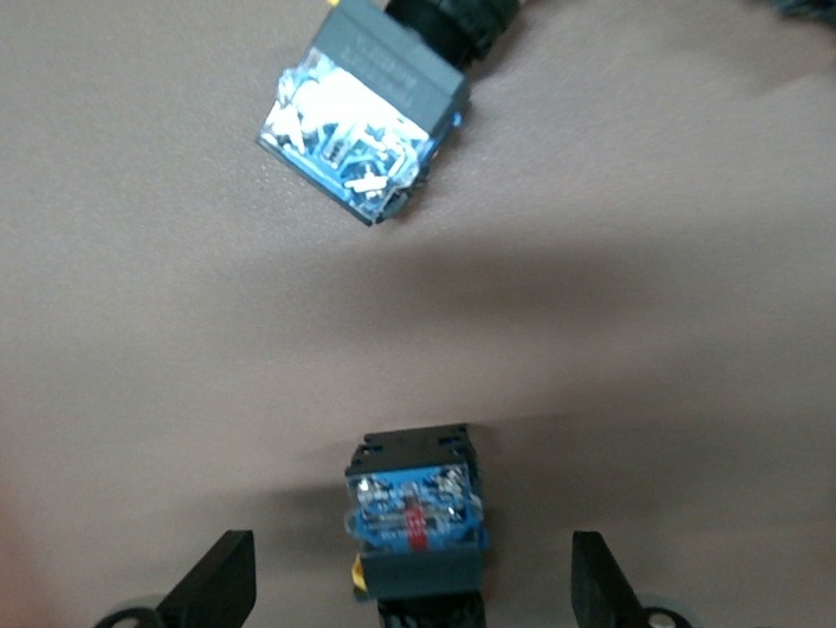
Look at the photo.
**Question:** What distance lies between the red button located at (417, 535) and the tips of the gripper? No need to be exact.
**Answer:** Approximately 17 mm.

